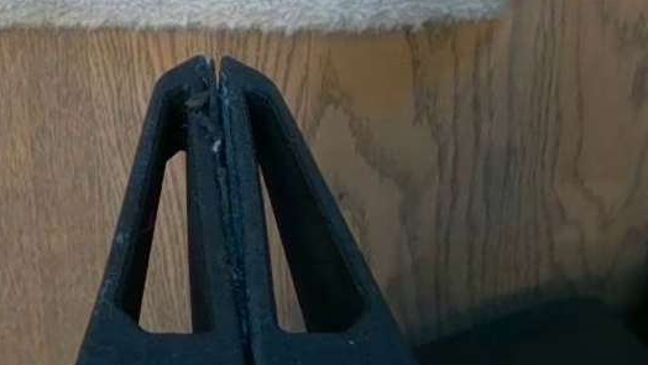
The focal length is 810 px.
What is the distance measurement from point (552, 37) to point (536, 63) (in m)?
0.017

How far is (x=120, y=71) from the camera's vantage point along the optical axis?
46.0cm

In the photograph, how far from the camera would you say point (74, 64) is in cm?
45.2

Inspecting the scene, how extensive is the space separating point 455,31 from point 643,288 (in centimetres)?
24.0

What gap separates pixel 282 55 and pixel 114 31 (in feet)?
0.324

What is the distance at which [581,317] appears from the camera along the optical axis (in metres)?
0.524

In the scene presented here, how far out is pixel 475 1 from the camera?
453mm

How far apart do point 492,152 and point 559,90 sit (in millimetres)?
53

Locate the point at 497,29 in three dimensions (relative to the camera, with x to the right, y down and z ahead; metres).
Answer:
(0.096, -0.088, 0.484)

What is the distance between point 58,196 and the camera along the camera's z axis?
501mm

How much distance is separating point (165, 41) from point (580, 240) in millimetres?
307

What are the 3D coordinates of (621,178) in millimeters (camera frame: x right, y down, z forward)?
(181, -4, 556)

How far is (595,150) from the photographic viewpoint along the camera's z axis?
1.777ft

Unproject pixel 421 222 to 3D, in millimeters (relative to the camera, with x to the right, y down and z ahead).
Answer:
(60, 25, 555)

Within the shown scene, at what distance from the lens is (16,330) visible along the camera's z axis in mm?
557

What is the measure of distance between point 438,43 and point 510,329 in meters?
0.181

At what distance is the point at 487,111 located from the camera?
51.5 cm

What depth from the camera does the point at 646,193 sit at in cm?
56.5
